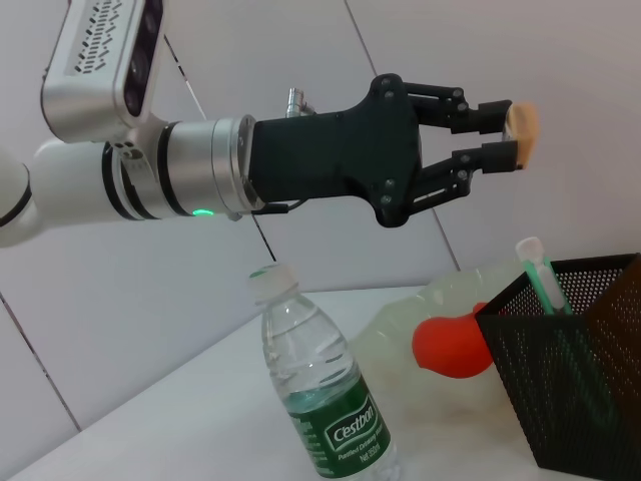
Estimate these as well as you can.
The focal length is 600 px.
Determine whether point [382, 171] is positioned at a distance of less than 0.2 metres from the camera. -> nope
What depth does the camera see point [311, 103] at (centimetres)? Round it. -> 83 centimetres
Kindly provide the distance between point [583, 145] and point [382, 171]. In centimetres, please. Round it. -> 35 centimetres
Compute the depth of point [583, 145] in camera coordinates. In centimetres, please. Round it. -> 58 centimetres
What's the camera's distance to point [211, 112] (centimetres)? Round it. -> 101 centimetres
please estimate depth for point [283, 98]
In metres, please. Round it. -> 0.87 metres
